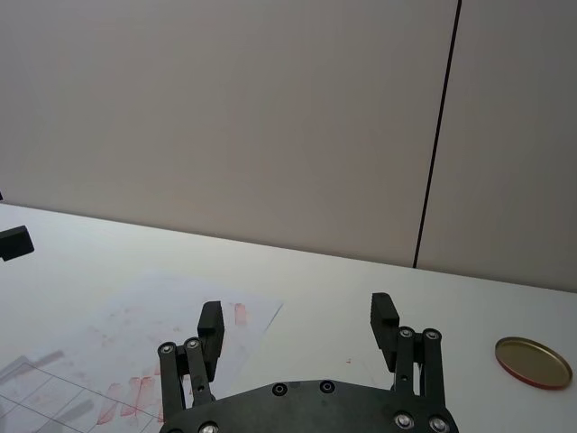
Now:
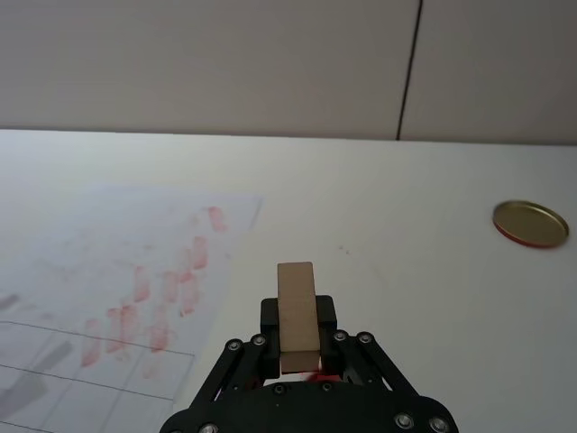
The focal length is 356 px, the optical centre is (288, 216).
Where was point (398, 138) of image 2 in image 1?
[414, 266]
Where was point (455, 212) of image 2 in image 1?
[459, 340]
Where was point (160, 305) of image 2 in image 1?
hidden
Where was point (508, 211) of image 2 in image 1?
[510, 347]
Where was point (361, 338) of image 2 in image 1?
on the gripper
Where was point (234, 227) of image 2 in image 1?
[254, 324]
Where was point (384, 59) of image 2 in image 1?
[402, 198]
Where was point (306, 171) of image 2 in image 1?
[326, 284]
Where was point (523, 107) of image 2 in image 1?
[530, 252]
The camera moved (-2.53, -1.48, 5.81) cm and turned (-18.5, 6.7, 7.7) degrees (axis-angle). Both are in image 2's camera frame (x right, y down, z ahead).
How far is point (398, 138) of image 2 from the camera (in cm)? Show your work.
Same point in image 1: (414, 266)
Lens distortion: small
Without the rotation = (414, 266) rotated by (18.5, -6.7, -7.7) degrees = (368, 136)
Shift in x = 368 − 398 = -30 px
Pixels from centre = 368 − 288 = 80 px
Depth = (focal length × move right − pixels from centre × move ahead) ÷ shift = (356 × (-2.53) − 80 × 5.81) ÷ (-30) = (-900.68 − 464.8) ÷ (-30) = -1365.48 ÷ (-30) = 45.5 cm
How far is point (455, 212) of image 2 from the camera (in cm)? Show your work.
Same point in image 1: (459, 340)
Lens distortion: small
Without the rotation = (459, 340) rotated by (18.5, -6.7, -7.7) degrees = (410, 199)
Shift in x = 410 − 455 = -45 px
Pixels from centre = 410 − 288 = 122 px
Depth = (focal length × move right − pixels from centre × move ahead) ÷ shift = (356 × (-2.53) − 122 × 5.81) ÷ (-45) = (-900.68 − 708.82) ÷ (-45) = -1609.5 ÷ (-45) = 35.8 cm
